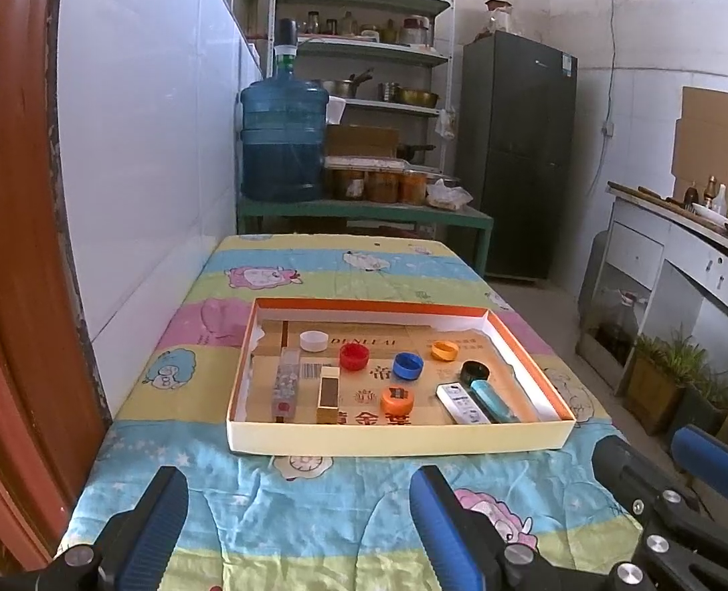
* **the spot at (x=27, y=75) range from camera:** 16.0 cm.
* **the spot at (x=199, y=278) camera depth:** 62.1 cm.
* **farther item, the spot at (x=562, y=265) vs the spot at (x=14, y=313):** The spot at (x=562, y=265).
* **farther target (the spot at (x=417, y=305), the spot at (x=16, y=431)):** The spot at (x=417, y=305).
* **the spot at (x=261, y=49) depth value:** 199.0 cm.
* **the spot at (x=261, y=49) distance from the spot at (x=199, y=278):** 197.4 cm.
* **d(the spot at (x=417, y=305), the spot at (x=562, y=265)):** 229.7 cm.
